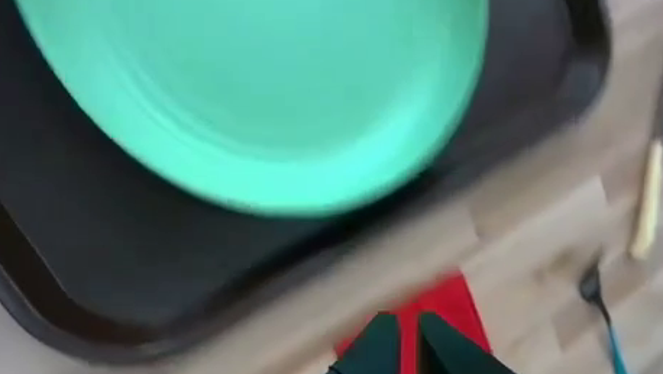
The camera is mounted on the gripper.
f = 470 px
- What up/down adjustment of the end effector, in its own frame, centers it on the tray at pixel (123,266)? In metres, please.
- Down: 0.041 metres
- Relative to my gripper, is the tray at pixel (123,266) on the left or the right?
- Left
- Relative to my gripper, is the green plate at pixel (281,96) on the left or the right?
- Left
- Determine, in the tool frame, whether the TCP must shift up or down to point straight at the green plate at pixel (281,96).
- Up
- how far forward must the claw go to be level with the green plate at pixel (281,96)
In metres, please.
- 0.201 metres
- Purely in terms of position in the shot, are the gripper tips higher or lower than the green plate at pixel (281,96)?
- Lower
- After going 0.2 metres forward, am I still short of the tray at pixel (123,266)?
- No
